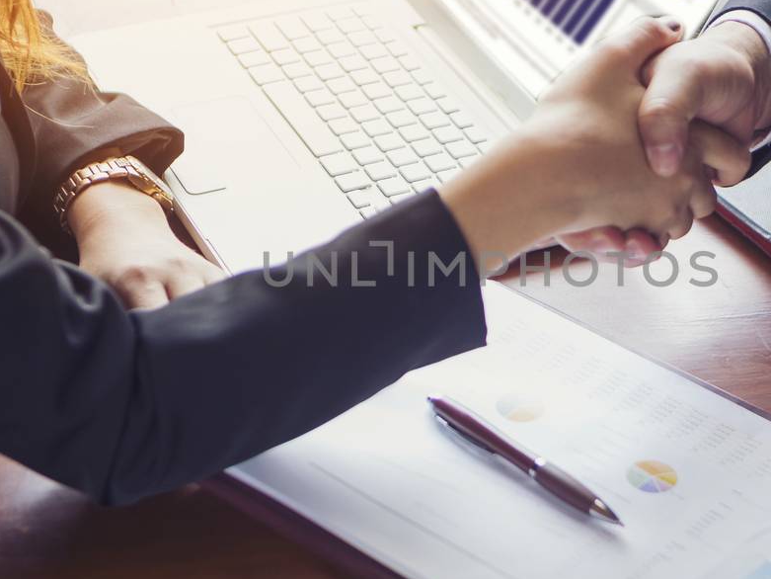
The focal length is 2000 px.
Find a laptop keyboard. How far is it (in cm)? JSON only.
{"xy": [357, 103], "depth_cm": 129.1}
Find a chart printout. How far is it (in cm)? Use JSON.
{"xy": [599, 441], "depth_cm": 101.3}
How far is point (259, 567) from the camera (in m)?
0.96
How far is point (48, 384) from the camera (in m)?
0.93
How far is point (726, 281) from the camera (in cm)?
116.3
